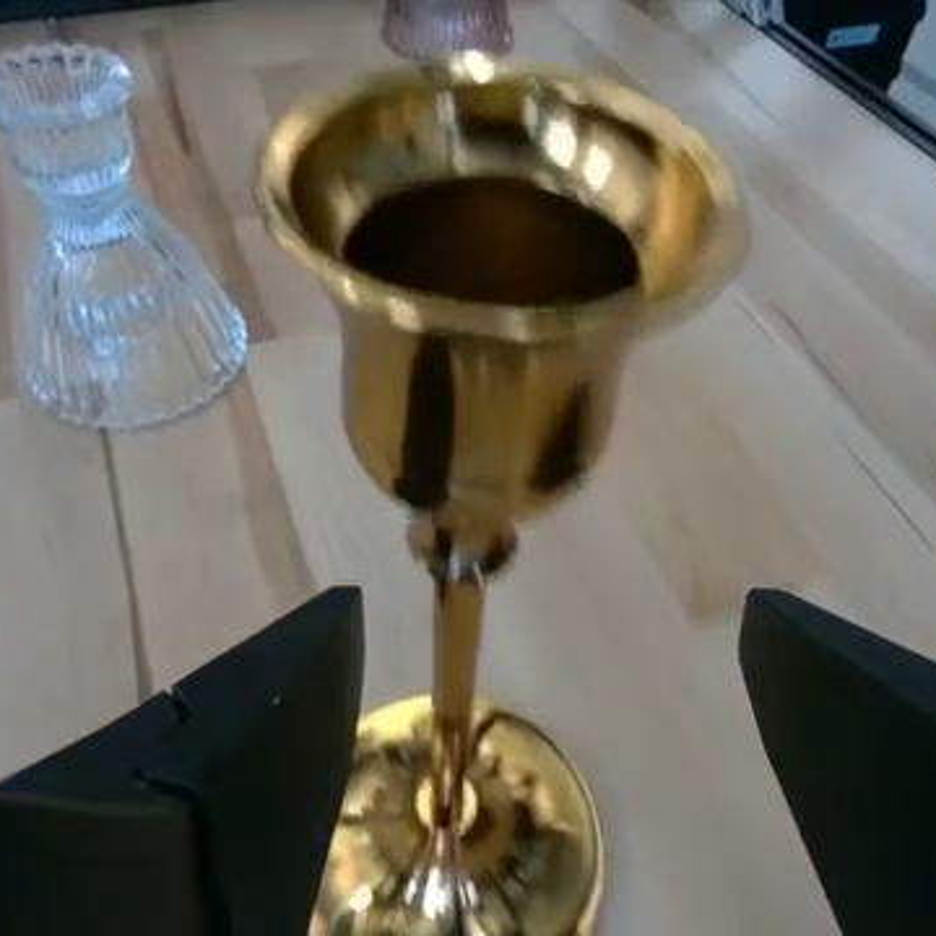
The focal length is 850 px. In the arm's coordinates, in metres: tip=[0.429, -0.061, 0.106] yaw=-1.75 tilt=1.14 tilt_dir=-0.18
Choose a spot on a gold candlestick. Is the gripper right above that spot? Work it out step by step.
Gold candlestick: at (471, 469)
Where the gripper would land: (558, 622)
Offset right in the image ≈ -0.011 m
Offset up in the image ≈ -0.002 m
Image right, in the arm's axes = (cos(yaw), sin(yaw)) = (cos(-1.75), sin(-1.75)) = (-0.178, -0.984)
Image up, in the arm's axes = (-sin(yaw), cos(yaw)) = (0.984, -0.178)
Move = offset right · image right + offset up · image up = -0.011 · (-0.178, -0.984) + (-0.002) · (0.984, -0.178) = (0.000, 0.011) m
Goal = tip + move = (0.429, -0.061) + (0.000, 0.011) = (0.429, -0.050) m
Length of the move = √(0.000² + 0.011²) = 0.011 m
Lined up (within 0.02 m)? 0.011 < 0.02, so yes
